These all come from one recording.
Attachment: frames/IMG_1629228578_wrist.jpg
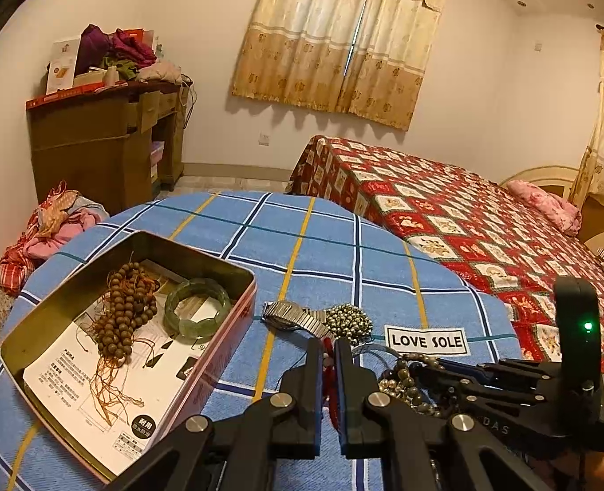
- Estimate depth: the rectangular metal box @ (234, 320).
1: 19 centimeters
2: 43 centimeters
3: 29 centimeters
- 1
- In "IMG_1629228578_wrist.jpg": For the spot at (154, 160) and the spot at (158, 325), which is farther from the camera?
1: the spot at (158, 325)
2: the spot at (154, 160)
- 2
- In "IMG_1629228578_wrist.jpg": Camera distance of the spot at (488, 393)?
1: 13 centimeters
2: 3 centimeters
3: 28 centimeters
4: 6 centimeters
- 1
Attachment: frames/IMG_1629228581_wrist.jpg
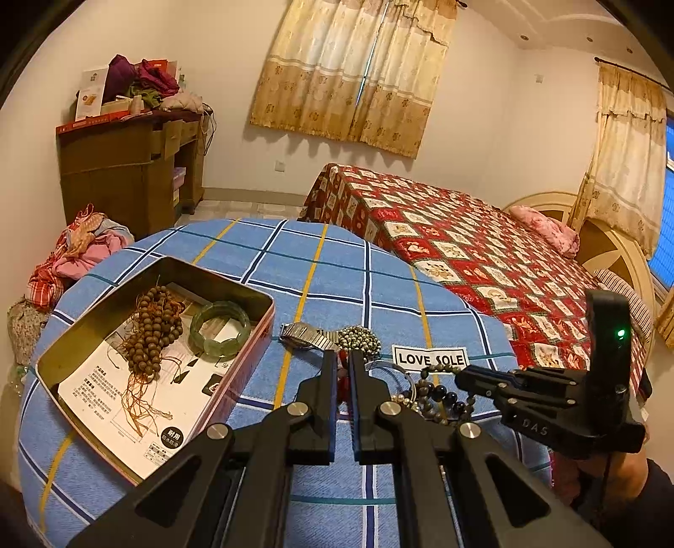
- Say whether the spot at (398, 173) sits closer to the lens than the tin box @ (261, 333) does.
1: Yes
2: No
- 2
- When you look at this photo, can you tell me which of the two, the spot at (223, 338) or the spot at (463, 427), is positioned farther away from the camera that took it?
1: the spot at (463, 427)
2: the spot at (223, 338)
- 2
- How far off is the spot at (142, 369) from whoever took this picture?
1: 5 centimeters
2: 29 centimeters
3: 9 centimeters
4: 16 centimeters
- 4
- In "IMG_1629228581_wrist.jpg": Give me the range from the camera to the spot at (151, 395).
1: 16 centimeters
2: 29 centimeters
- 1
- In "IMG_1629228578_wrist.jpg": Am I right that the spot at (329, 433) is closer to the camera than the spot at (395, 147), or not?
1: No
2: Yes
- 2
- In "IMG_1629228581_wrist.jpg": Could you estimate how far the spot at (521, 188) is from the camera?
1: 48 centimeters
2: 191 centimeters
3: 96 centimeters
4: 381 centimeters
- 2
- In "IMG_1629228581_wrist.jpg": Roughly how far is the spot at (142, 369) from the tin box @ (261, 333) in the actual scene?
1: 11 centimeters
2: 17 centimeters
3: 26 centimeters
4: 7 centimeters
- 1
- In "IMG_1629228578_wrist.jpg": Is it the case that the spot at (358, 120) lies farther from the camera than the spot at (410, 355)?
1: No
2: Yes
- 2
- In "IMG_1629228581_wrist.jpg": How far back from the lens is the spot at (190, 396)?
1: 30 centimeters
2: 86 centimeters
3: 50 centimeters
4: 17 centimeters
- 4
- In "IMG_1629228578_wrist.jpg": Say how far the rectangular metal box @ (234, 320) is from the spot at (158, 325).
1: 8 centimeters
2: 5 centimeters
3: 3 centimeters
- 1
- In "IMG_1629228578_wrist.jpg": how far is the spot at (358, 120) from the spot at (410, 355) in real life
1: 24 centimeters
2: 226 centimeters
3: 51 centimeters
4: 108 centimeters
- 2
